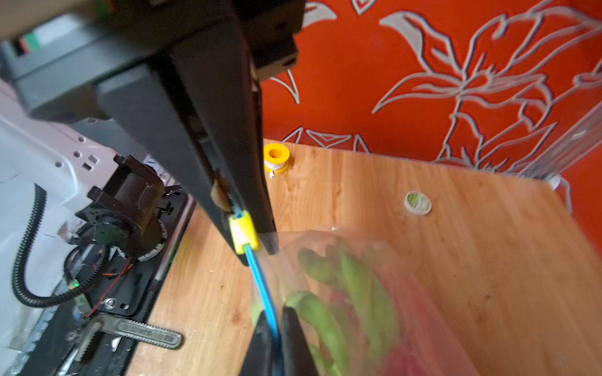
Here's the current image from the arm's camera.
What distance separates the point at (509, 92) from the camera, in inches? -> 19.7in.
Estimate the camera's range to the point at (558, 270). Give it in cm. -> 45.9cm.
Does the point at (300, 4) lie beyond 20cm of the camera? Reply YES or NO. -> NO.
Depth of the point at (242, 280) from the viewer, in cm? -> 36.9cm.
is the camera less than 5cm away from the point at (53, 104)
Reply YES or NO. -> NO.
